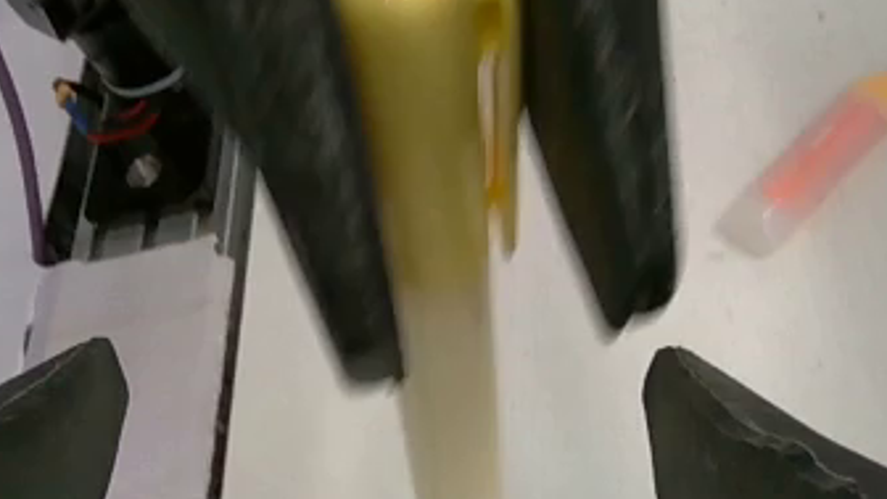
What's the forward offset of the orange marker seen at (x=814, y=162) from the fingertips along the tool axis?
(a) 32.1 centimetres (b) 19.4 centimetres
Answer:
(b) 19.4 centimetres
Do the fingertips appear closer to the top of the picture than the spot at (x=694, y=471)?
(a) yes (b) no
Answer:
(a) yes
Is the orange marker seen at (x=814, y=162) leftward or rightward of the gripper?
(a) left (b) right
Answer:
(b) right
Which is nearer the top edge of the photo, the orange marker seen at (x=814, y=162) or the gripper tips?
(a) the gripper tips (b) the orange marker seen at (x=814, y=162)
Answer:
(b) the orange marker seen at (x=814, y=162)
